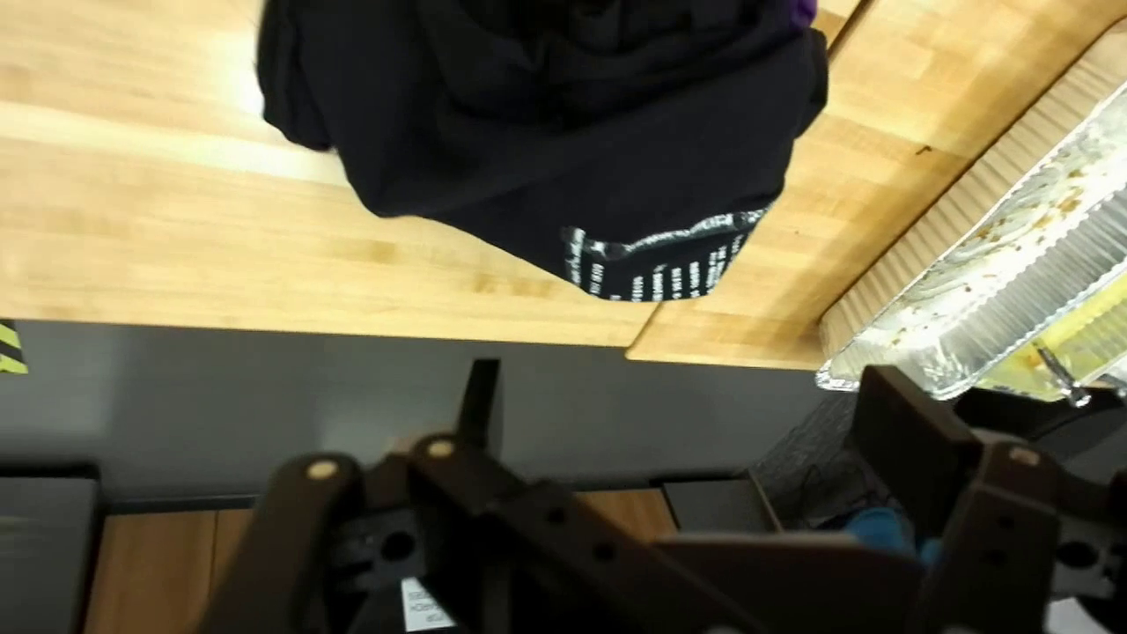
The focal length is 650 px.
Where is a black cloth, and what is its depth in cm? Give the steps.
Pixel: (564, 151)
Edges: (317, 151), (792, 151)
Size in the image = 792 - 317 = 475 px
True size ≈ 34.0 cm
Depth = focal length * true size / size in the image = 650 * 34.0 / 475 = 46.5 cm
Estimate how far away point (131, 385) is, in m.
1.77
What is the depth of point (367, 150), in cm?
44.1
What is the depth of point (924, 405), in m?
0.14
